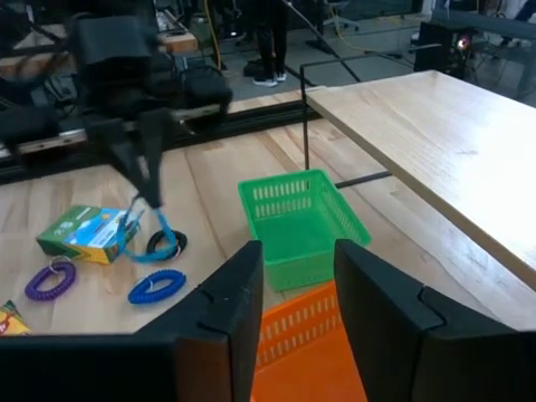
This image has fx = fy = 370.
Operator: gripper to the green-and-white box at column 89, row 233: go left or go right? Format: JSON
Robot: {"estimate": "left"}
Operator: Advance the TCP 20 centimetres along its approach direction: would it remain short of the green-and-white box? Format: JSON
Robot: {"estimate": true}
